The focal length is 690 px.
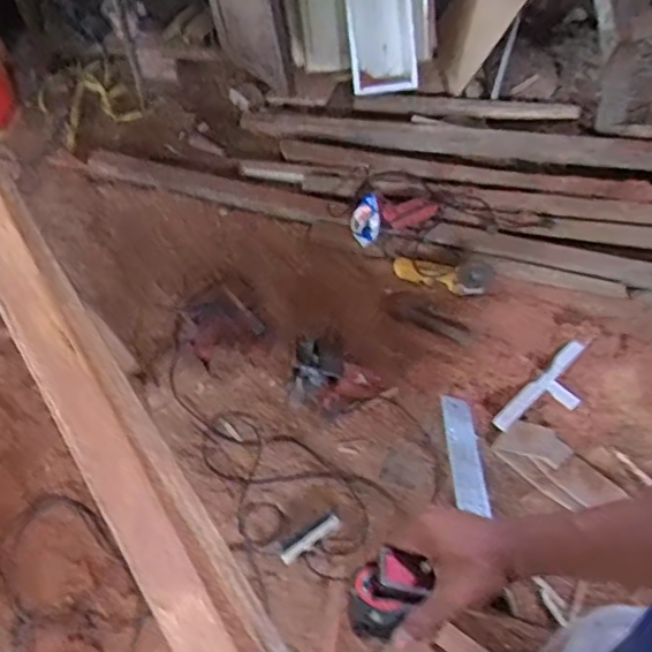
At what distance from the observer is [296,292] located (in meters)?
2.04

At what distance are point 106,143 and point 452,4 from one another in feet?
4.35

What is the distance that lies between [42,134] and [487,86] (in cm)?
156.5

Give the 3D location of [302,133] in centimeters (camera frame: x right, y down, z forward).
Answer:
(-7.7, -62.6, 224.1)

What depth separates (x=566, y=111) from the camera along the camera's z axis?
7.585ft

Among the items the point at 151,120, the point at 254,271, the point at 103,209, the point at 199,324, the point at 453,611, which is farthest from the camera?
the point at 151,120

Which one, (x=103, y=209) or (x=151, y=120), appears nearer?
(x=103, y=209)

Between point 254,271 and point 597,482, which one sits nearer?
point 597,482

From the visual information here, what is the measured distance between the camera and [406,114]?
237.7 centimetres

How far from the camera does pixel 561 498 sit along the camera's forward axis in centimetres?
164.5

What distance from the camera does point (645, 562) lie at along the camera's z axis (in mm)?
562

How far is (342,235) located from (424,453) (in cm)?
73.1

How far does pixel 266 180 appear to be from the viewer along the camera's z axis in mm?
2234

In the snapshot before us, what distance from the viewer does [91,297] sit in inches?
80.93

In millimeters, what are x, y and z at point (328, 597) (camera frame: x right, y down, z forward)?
(6, 611, 1555)

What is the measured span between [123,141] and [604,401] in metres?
1.88

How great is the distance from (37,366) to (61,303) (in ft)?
0.38

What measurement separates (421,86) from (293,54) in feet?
1.52

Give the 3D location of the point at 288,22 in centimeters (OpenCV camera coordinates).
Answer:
(-12.6, -102.1, 232.4)

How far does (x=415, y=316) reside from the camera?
6.394ft

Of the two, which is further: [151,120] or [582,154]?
[151,120]

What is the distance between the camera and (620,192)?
2109mm

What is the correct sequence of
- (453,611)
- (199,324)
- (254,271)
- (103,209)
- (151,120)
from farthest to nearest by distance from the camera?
(151,120) → (103,209) → (254,271) → (199,324) → (453,611)
